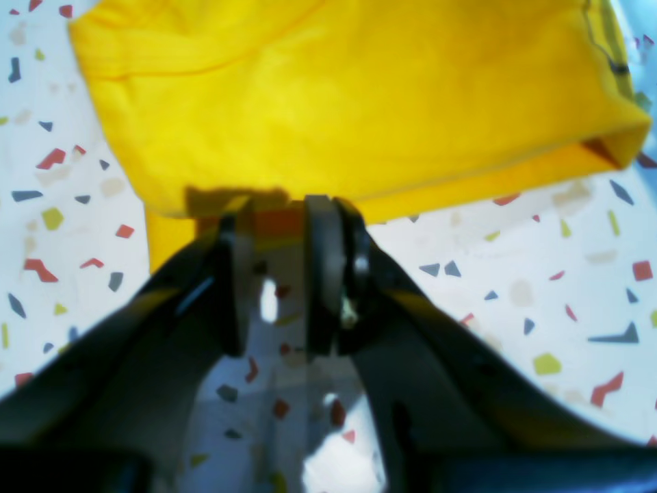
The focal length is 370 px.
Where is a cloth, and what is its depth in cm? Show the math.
Position in the image: (413, 107)
Endpoints: (108, 138), (619, 32)
Size in the image = sqrt((619 - 108)^2 + (138 - 32)^2) = 522 px
Physical size: about 27.3 cm
Distance = focal length * physical size / size in the image = 370 * 27.3 / 522 = 19.4 cm
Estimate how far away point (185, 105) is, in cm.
18.8
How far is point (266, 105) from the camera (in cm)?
18.4
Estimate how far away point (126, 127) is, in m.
0.190
